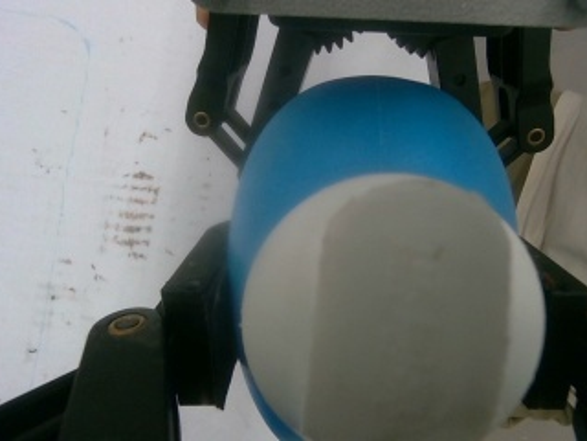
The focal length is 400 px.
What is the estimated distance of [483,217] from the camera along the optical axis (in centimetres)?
6.0

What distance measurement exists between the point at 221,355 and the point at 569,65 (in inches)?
50.81

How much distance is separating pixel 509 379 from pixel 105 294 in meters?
0.346

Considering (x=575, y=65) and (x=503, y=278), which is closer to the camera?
(x=503, y=278)

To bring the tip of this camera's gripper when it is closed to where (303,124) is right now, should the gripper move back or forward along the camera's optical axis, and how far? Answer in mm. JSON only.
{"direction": "back", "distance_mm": 36}

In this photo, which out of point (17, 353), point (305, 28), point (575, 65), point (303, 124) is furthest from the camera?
point (575, 65)

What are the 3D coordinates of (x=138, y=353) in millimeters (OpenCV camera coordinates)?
(-24, 21, 64)

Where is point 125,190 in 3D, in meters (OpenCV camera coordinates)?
(-0.141, -0.026, 0.345)

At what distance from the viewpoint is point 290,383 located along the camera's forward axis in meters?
0.061

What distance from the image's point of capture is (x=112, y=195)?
0.345m

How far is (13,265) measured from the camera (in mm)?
347

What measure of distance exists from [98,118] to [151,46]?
7.5 cm

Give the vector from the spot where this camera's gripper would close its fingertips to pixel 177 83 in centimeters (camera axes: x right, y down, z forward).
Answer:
(-11.5, -12.4, 23.1)

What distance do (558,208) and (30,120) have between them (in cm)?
50.0

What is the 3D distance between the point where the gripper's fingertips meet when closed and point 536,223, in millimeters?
393

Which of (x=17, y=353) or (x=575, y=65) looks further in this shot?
(x=575, y=65)

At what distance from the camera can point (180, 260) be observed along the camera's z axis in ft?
1.125

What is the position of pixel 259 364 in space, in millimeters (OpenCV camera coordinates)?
(-5, 22, 62)

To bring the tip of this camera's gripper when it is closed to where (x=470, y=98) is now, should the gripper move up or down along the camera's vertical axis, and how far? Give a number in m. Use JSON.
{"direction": "up", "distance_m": 0.042}

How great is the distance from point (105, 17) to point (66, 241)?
19.2cm

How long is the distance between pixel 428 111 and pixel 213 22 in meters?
0.065

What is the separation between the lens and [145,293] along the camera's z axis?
1.127 feet

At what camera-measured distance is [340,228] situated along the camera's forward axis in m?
0.059

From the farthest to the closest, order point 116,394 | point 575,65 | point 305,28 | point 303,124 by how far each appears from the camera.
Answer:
1. point 575,65
2. point 305,28
3. point 303,124
4. point 116,394

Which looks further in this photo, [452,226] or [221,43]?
[221,43]

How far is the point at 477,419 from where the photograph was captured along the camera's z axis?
5.8cm

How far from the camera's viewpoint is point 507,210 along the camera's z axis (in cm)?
7.2
